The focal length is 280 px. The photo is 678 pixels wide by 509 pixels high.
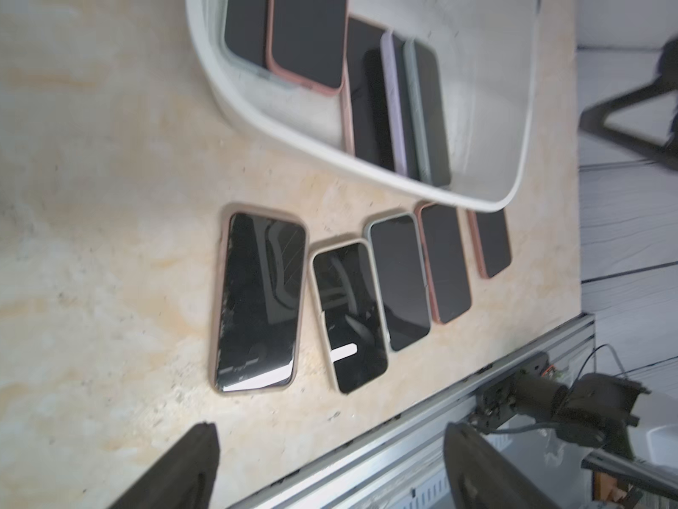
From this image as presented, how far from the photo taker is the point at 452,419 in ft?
1.308

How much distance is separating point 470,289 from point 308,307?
0.852ft

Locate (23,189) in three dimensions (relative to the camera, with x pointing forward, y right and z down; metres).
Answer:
(0.175, -0.206, -0.040)

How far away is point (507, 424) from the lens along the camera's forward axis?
17.99 inches

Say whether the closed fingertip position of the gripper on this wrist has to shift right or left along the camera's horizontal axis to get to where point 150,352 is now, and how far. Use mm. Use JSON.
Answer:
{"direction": "left", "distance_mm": 143}

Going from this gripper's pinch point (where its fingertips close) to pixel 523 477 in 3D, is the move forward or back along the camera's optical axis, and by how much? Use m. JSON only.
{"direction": "back", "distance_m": 0.026}

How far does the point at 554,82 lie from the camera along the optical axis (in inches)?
21.28

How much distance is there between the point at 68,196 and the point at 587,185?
805 millimetres

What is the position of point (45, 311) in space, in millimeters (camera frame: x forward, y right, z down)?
(179, -201, 37)

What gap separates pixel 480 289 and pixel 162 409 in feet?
1.382

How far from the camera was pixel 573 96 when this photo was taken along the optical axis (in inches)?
22.99

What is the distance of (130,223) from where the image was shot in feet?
0.675

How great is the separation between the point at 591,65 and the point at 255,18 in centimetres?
65.1

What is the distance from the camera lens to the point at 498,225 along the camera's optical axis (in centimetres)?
44.8

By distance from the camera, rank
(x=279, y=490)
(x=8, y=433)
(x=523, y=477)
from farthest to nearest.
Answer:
(x=279, y=490) → (x=8, y=433) → (x=523, y=477)

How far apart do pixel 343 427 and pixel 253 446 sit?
3.93 inches

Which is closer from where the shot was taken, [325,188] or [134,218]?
[134,218]

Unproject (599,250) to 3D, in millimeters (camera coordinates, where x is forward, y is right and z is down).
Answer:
(607, 521, -8)

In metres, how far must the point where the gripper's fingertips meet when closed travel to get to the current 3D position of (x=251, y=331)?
0.172

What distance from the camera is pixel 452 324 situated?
402 millimetres

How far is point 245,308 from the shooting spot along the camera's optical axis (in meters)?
0.246

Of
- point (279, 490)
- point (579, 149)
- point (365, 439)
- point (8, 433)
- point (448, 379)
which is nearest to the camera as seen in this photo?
point (8, 433)

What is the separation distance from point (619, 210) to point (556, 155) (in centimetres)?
16.8

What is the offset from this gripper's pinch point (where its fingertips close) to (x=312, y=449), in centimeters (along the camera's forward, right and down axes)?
(19.4, -2.2, 13.5)

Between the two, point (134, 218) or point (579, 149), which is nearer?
point (134, 218)

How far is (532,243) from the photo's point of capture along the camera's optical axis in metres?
0.512

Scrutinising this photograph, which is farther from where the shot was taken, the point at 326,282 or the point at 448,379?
the point at 448,379
